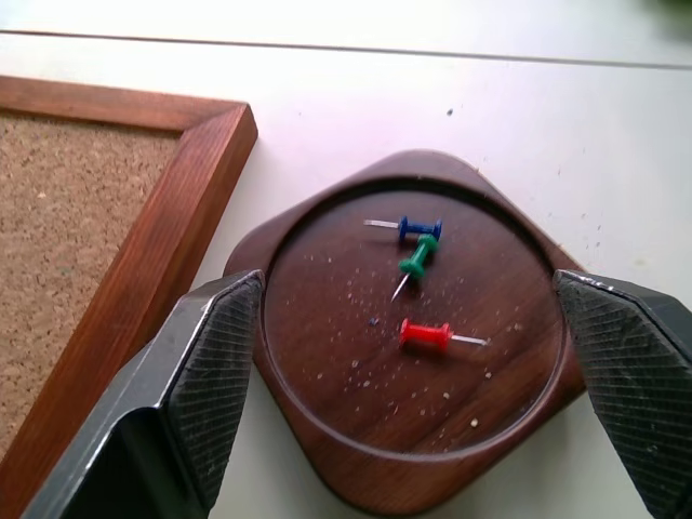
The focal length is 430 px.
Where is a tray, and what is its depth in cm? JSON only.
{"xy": [397, 426], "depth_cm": 10.6}
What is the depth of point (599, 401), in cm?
8.5
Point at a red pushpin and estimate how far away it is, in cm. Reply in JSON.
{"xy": [412, 332], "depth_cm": 11.8}
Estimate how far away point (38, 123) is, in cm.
16.7
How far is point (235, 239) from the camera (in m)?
0.141
